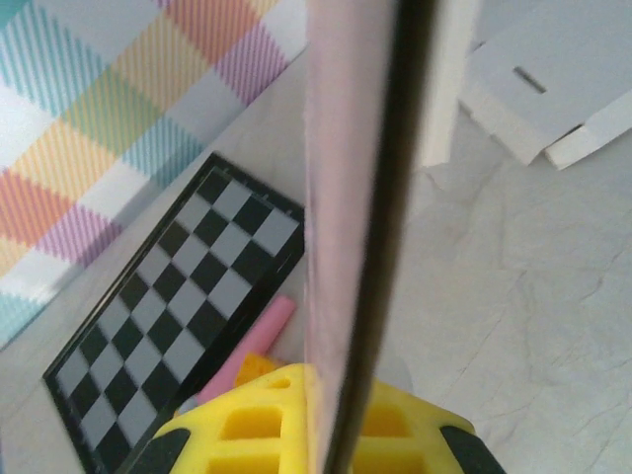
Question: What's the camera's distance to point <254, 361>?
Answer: Estimated at 34.2 cm.

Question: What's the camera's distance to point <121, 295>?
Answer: Estimated at 47.3 cm.

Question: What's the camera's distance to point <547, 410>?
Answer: Estimated at 28.9 cm.

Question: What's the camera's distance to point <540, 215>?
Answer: Estimated at 34.1 cm.

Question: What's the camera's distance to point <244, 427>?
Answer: Estimated at 7.2 cm.

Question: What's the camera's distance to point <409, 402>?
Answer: Estimated at 7.1 cm.

